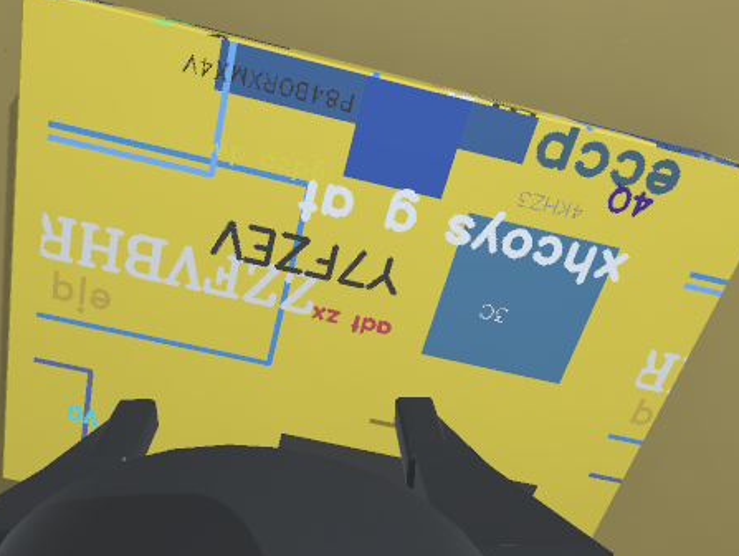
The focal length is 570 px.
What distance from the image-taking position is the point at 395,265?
16.4cm

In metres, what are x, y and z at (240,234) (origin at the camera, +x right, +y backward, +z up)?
(-0.036, -0.158, 0.012)

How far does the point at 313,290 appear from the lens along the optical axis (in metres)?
0.17

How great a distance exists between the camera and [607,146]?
6.08 inches

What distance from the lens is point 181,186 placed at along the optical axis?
0.496 ft

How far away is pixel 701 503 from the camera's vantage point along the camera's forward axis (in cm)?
24.5

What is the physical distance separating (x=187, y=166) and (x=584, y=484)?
0.531ft

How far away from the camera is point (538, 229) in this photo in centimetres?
16.2

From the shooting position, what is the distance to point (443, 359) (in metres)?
0.18

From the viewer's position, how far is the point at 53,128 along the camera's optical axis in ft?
0.47

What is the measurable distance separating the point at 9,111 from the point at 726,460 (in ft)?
0.94

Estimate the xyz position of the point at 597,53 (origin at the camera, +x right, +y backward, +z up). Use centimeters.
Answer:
(6.7, -17.4, 6.7)

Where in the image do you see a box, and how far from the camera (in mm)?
(344, 257), 162 mm
